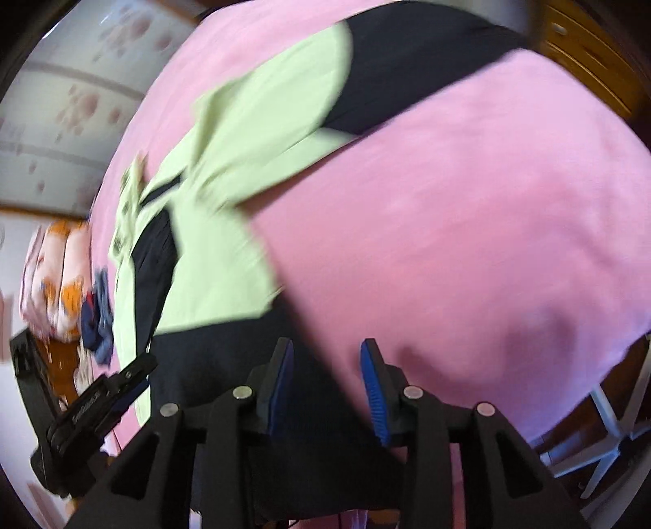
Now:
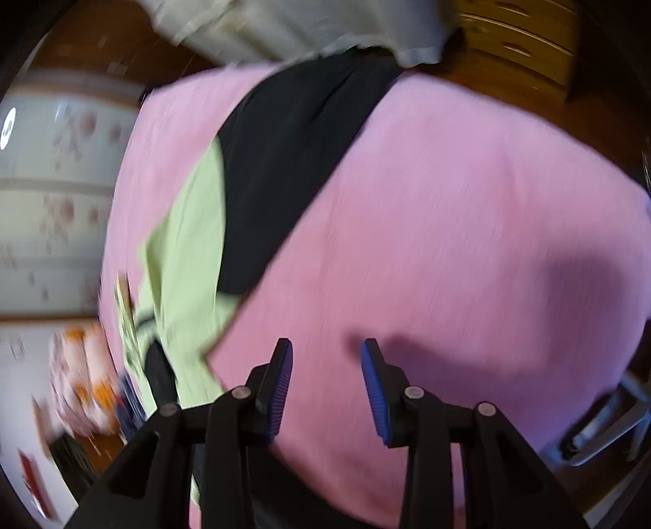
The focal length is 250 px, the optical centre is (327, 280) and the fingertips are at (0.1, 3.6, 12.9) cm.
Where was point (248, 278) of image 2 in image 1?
[369, 118]
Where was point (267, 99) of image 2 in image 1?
[419, 8]
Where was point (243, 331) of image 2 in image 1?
[334, 173]
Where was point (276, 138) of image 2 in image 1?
[427, 33]
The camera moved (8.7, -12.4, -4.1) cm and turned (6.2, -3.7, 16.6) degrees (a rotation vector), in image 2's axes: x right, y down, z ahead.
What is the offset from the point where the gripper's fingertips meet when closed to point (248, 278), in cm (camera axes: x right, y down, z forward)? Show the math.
Match in image 1: (369, 118)
Lens distortion: too large to triangulate
Estimated depth ≈ 23.5 cm
Right of the camera ≈ -7.7 cm
Down from the camera ≈ -0.2 cm
From the fingertips = (right, down, depth) − fingertips = (-7.7, -0.2, 23.5) − (0.1, 3.6, 12.9) = (-7.8, -3.8, 10.6) cm
Between the fingers? no
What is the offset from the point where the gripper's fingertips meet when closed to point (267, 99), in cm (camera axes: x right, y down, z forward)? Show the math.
Match in image 1: (419, 8)
Lens distortion: too large to triangulate
Estimated depth ≈ 20.9 cm
Right of the camera ≈ -6.4 cm
Down from the camera ≈ -19.3 cm
From the fingertips = (right, down, depth) − fingertips = (-6.4, -19.3, 20.9) − (0.1, 3.6, 12.9) = (-6.5, -22.9, 8.0) cm
Between the fingers? no
